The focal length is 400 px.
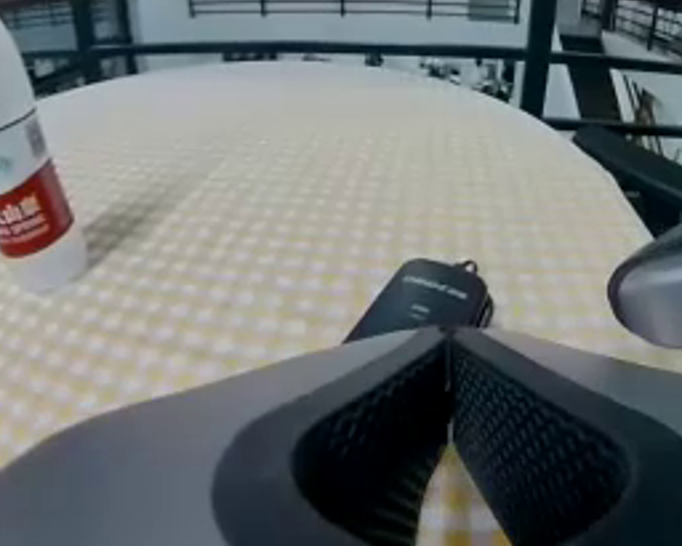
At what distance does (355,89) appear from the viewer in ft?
1.95

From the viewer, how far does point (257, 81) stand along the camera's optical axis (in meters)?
0.66

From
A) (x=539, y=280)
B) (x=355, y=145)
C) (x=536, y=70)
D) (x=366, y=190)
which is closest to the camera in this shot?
(x=539, y=280)

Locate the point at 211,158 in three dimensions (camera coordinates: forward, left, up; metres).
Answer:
(0.443, 0.147, 0.120)

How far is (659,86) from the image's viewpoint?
3349 millimetres

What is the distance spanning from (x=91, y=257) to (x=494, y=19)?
649.6cm

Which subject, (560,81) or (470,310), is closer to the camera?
(470,310)

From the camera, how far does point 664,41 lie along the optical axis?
10.578 feet

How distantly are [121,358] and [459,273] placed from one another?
208mm

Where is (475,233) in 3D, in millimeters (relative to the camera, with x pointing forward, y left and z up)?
(311, -106, 29)

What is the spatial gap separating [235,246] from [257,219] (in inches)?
1.45

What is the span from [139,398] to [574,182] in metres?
0.39

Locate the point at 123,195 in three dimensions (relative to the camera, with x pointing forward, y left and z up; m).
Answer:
(0.396, 0.219, 0.065)

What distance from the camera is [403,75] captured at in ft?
2.11

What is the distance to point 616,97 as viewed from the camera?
4236 mm

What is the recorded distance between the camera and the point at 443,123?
1.564 feet

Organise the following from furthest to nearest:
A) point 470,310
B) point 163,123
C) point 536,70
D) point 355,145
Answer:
point 536,70, point 163,123, point 355,145, point 470,310

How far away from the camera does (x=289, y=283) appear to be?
0.29 m

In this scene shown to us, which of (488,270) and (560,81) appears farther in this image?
(560,81)

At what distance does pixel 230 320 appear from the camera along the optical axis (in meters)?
0.27

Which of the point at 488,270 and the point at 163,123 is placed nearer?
the point at 488,270

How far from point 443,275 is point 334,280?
10.3 centimetres

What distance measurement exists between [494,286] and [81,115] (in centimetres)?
65.8
